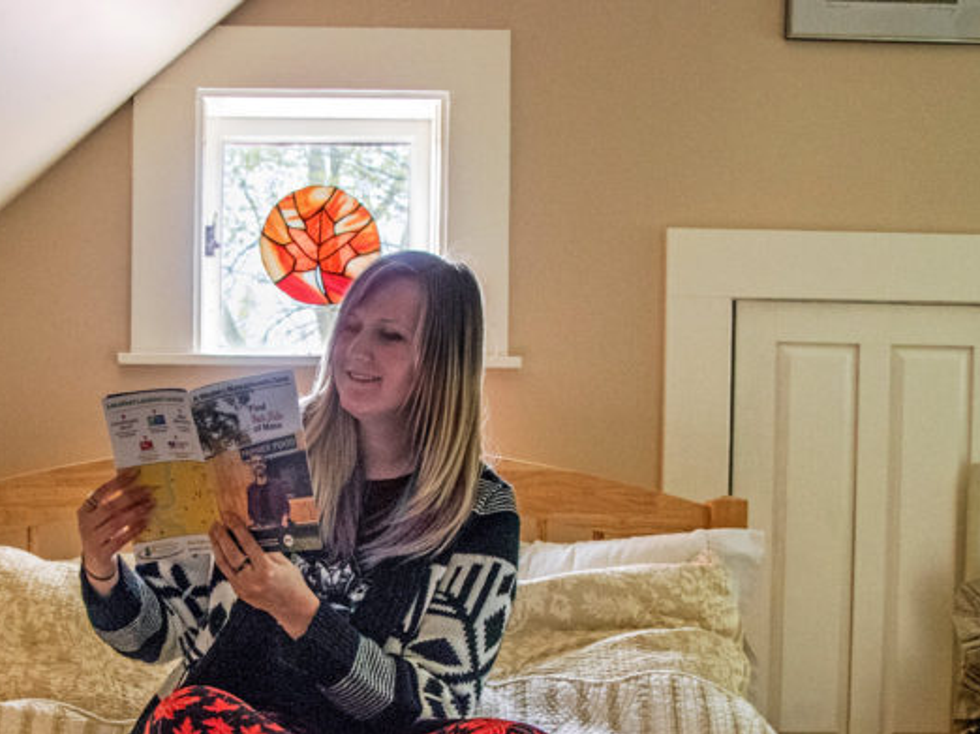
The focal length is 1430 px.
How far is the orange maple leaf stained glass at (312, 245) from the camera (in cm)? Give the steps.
Edge pixels: (258, 245), (381, 245)
Real size: about 24.5 cm
Apparent size = 381 - 258 = 123 px
Distance = focal length * real size / apparent size = 1430 * 24.5 / 123 = 284.8 cm
